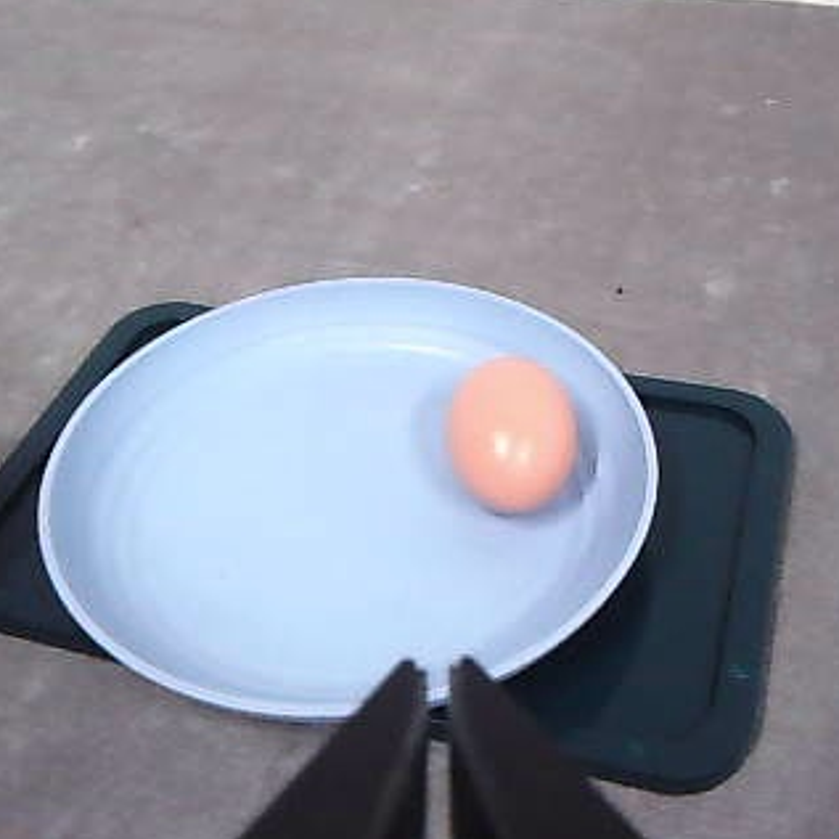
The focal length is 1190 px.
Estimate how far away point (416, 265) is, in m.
0.519
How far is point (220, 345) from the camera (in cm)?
44.7
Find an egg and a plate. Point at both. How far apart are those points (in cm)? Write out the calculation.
Egg: pixel (512, 438), depth: about 38.1 cm
Plate: pixel (260, 528), depth: about 40.1 cm
Difference across the image: about 8.9 cm
Depth difference = 40.1 - 38.1 = 2.0 cm
Distance = sqrt(difference across the image^2 + depth difference^2) = sqrt(8.9^2 + 2.0^2) = 9.1 cm
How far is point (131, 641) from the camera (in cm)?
35.0
